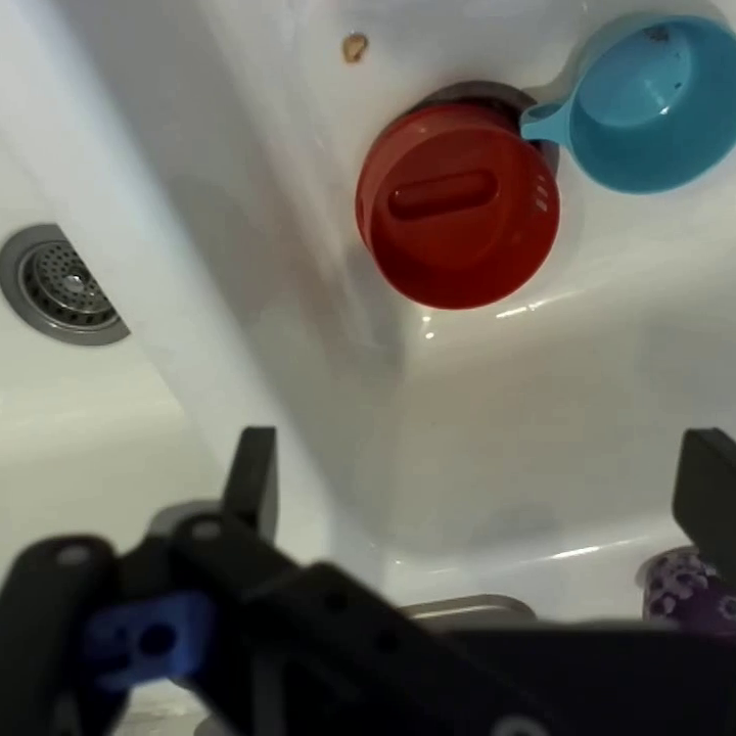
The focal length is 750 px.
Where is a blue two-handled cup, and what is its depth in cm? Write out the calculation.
Location: (661, 102)
Edge pixels: (610, 45), (710, 168)
Apparent size = √((710 - 610)² + (168 - 45)²) = 159 px
True size ≈ 9.2 cm
Depth = focal length · true size / apparent size = 750 · 9.2 / 159 = 43.4 cm
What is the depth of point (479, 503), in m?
0.48
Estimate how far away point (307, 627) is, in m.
0.09
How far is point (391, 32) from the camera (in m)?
0.44
